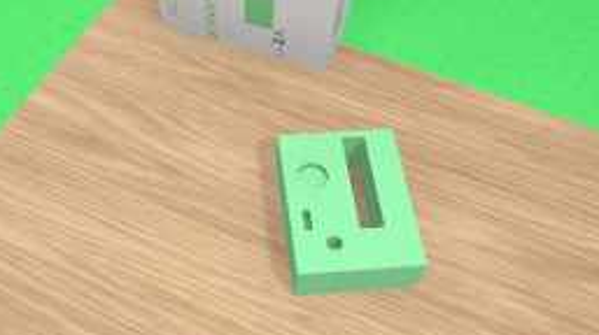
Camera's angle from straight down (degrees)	36°
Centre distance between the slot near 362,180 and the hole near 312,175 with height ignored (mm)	30 millimetres
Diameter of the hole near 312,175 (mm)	19 millimetres
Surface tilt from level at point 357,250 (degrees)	0°
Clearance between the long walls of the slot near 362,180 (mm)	15 millimetres
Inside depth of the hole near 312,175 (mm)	5 millimetres
